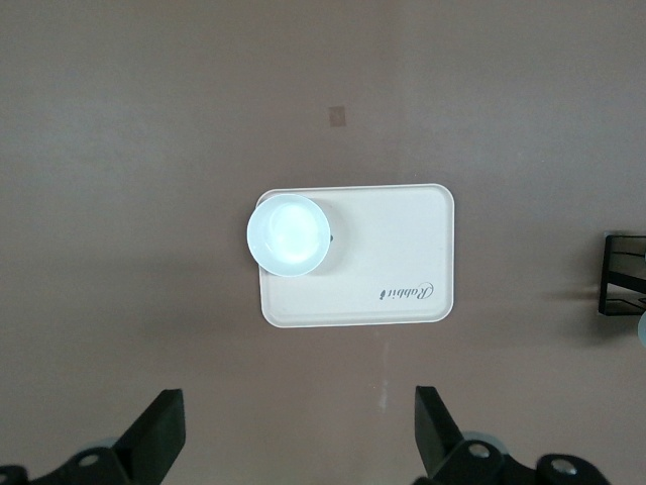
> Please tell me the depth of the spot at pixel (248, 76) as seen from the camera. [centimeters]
58.0
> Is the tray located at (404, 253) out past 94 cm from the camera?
Nope.
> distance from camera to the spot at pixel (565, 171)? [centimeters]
60.3
